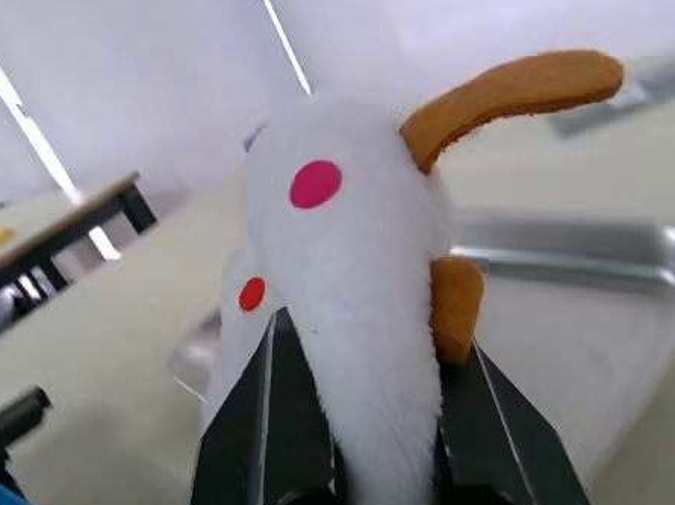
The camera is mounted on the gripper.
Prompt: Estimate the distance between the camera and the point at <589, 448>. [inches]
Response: Approximately 8.5 inches.

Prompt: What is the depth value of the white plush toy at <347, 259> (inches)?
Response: Approximately 2.9 inches.

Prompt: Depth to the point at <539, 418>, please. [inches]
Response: Approximately 2.6 inches.

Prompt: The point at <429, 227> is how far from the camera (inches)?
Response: Approximately 3.1 inches.

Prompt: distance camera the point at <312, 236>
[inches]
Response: Approximately 3.1 inches.

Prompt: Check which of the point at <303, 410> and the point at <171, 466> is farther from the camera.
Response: The point at <171, 466>.

